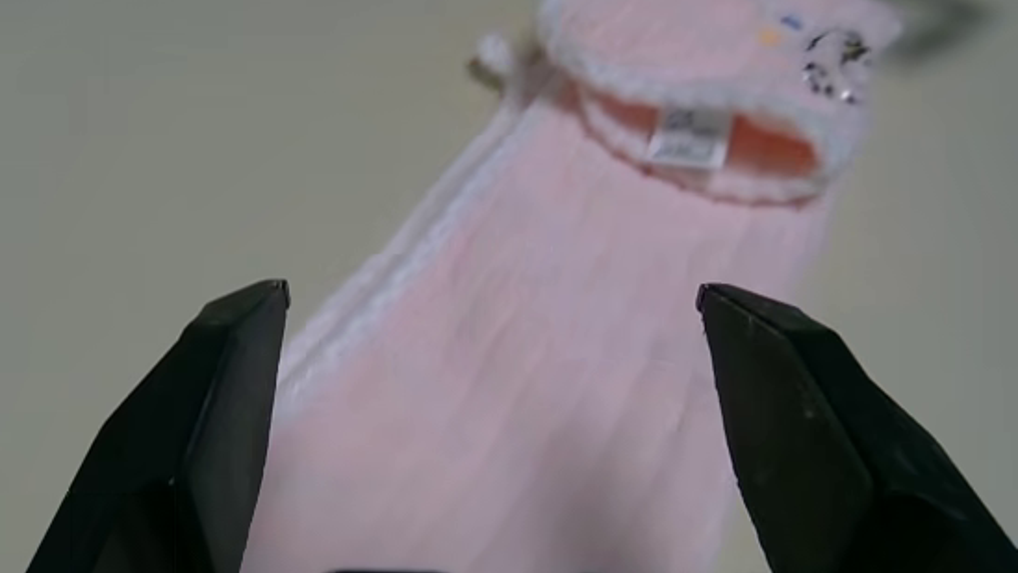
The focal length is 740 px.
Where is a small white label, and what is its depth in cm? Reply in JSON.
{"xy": [690, 140], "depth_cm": 26.3}
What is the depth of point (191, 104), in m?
0.32
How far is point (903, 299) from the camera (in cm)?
23.9
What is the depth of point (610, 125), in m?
0.27
